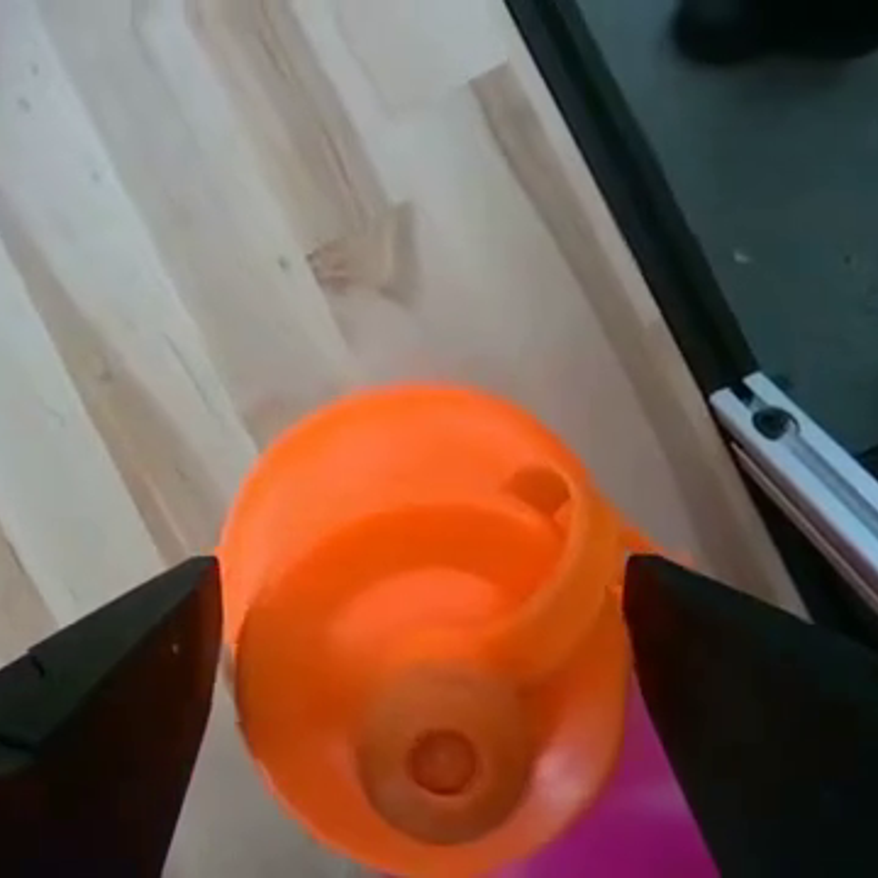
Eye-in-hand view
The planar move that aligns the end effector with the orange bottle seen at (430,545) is 0.2 centimeters to the left and 1.4 centimeters up.
